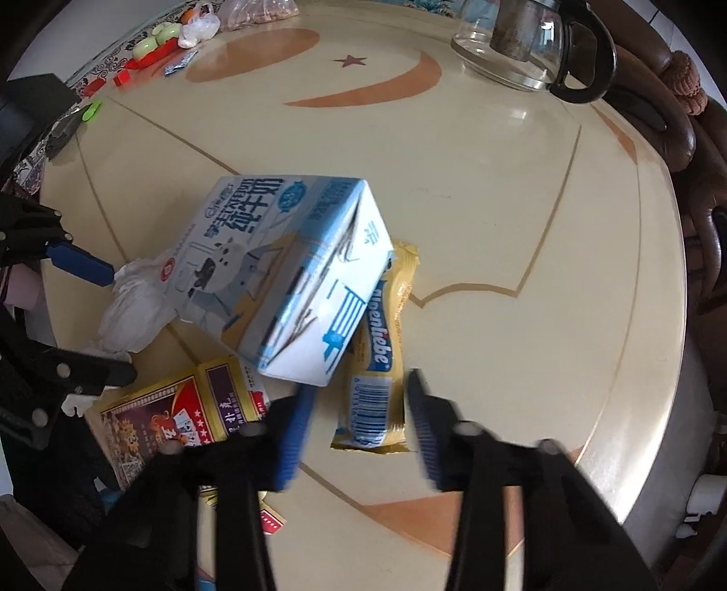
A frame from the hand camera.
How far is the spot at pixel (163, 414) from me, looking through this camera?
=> 0.102 metres.
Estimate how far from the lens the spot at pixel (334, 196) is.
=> 0.079 metres.
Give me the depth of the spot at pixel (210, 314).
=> 0.078 metres.
